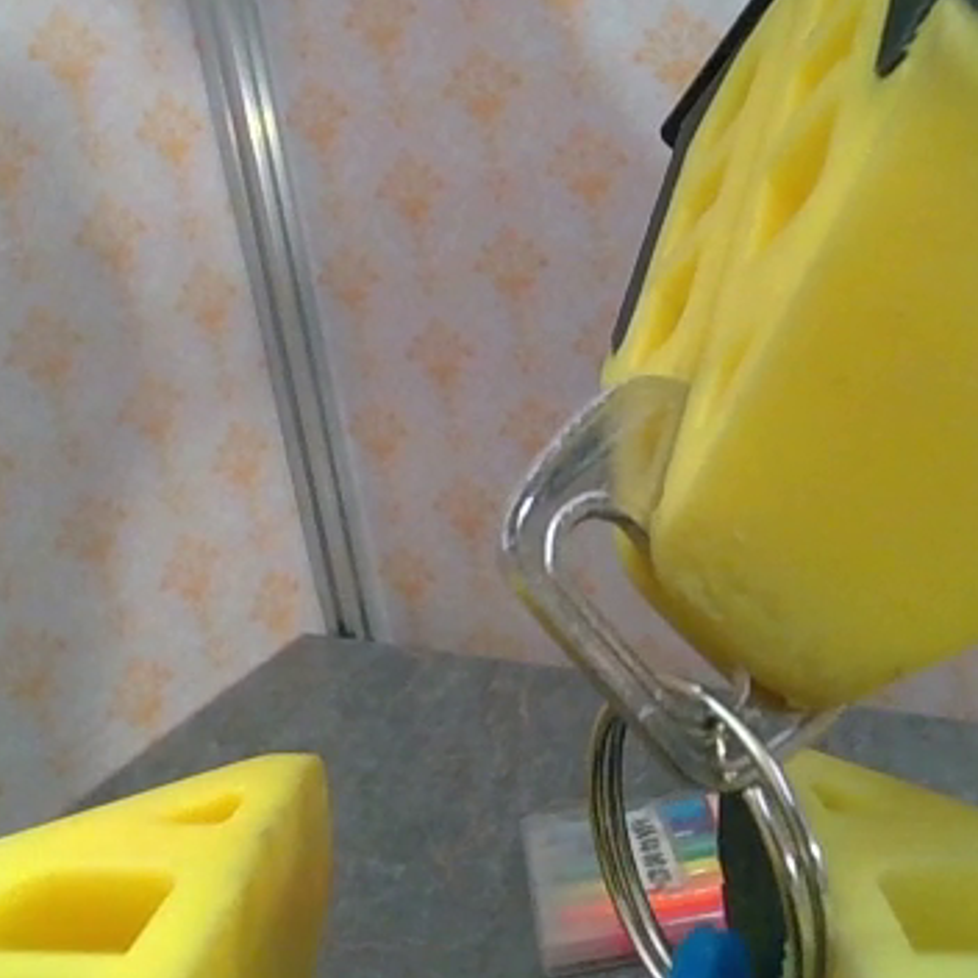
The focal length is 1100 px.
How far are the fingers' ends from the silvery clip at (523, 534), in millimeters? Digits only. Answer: 37
